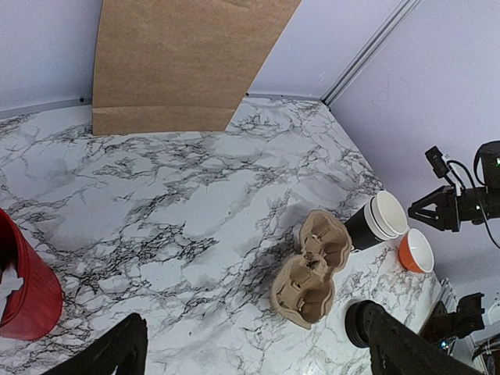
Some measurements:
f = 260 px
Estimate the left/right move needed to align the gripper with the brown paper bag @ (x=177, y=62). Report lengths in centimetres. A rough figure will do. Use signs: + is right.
-11
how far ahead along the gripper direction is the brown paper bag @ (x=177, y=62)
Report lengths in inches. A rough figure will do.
12
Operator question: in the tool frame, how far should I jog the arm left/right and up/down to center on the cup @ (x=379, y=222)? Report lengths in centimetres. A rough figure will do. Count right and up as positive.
(+21, -13)
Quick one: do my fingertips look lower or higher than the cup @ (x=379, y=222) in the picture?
lower
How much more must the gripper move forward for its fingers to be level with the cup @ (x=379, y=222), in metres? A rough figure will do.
0.29
